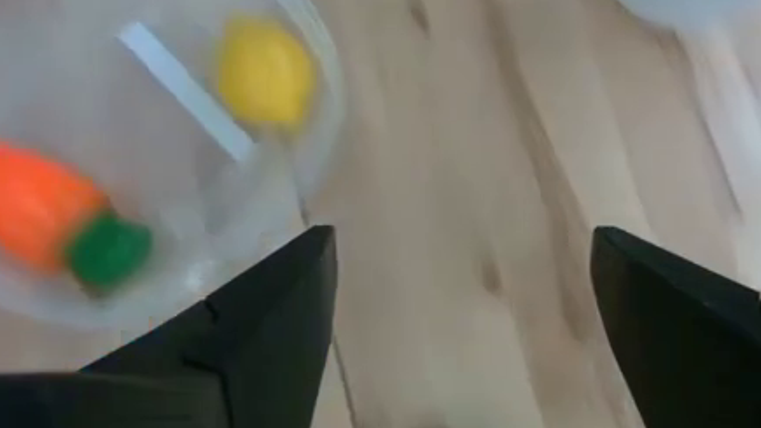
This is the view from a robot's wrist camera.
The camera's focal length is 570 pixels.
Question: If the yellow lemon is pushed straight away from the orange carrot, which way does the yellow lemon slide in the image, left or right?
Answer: right

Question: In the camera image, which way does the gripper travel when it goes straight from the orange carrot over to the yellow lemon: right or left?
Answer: right

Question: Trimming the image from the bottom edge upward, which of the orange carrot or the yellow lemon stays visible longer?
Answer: the yellow lemon

